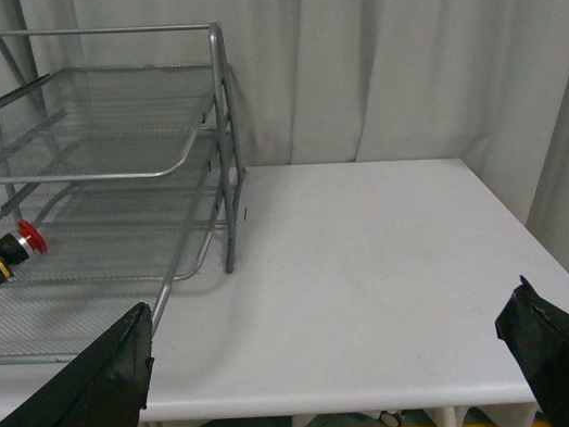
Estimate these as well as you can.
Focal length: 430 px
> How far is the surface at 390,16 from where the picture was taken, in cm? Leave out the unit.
63.7
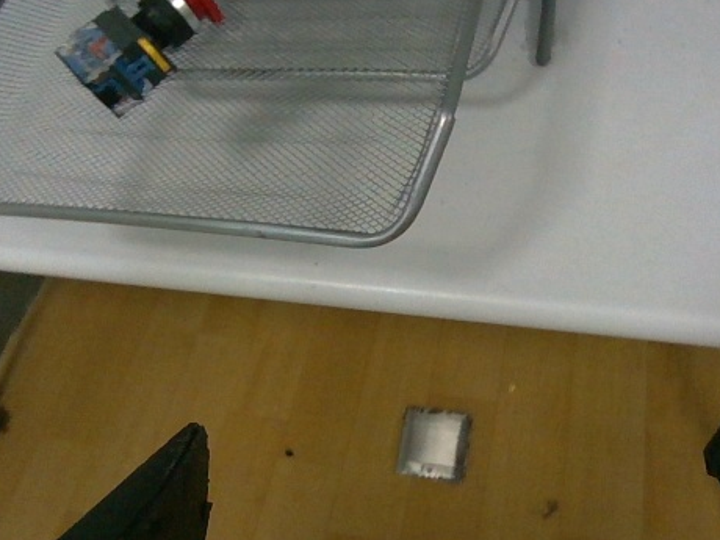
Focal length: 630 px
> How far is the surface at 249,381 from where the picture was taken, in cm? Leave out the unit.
120.8
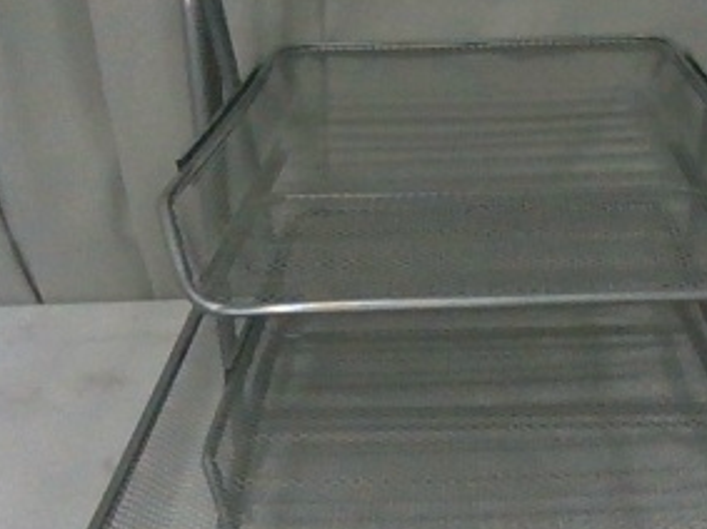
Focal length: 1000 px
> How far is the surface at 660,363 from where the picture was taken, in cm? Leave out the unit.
64.0
